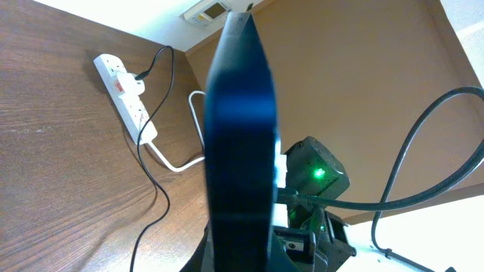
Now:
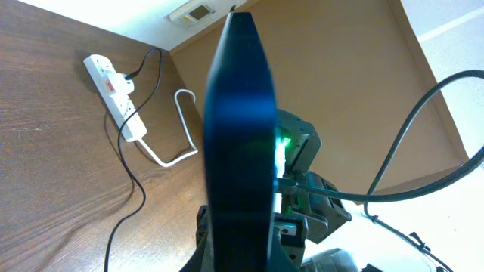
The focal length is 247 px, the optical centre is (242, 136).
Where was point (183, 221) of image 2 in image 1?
[193, 229]
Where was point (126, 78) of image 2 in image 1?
[136, 78]
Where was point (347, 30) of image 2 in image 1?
[373, 26]
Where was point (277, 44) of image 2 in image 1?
[296, 43]
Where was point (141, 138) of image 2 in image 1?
[151, 141]
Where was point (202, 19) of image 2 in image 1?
[218, 18]
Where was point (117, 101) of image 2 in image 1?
[127, 102]
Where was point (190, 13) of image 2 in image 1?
[205, 12]
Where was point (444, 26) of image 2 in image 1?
out of view
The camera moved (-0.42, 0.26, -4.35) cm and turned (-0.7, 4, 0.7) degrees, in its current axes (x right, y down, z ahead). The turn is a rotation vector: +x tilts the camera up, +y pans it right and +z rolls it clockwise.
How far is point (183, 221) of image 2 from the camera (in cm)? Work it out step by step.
Match in image 1: (193, 229)
Lens distortion: small
Corrected for the turn = (193, 229) rotated by (0.7, -4, -0.7) degrees = (176, 228)
Parallax in x = 176 - 183 = -7 px, too small to triangulate
Depth by eye ≈ 62.9 cm
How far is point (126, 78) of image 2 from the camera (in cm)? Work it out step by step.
Match in image 1: (136, 78)
Lens distortion: small
Corrected for the turn = (136, 78) rotated by (0.7, -4, -0.7) degrees = (114, 74)
Parallax in x = 114 - 126 = -12 px
Pixels from centre = 114 - 242 = -128 px
Depth = (focal length × move right - pixels from centre × move ahead) / parallax = (247 × (-0.42) - (-128) × (-4.35)) / (-12) = (-103.74 - 556.8) / (-12) = -660.54 / (-12) = 55.0 cm
